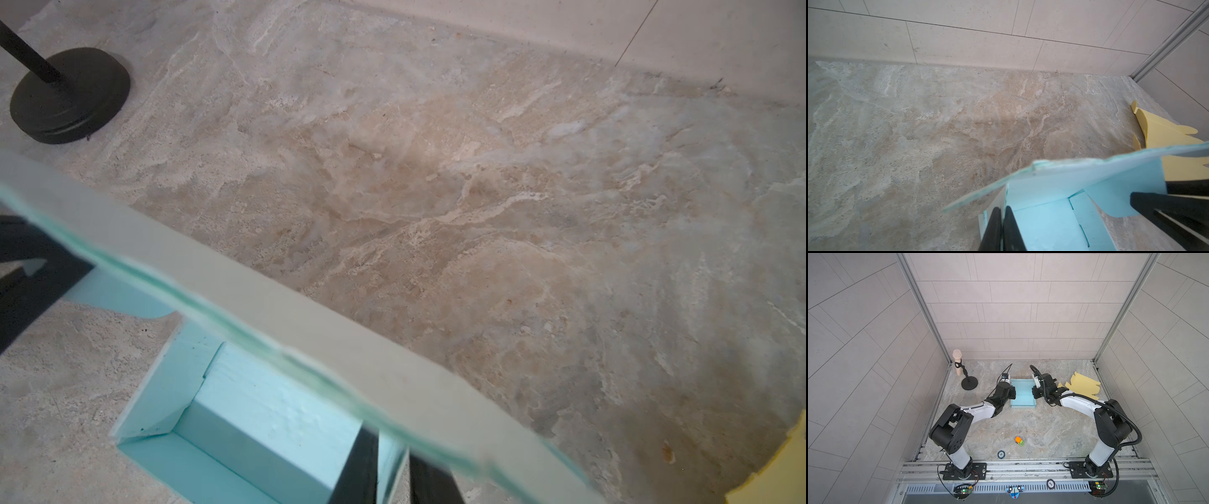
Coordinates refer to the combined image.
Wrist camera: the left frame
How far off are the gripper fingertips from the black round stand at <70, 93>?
44.2 cm

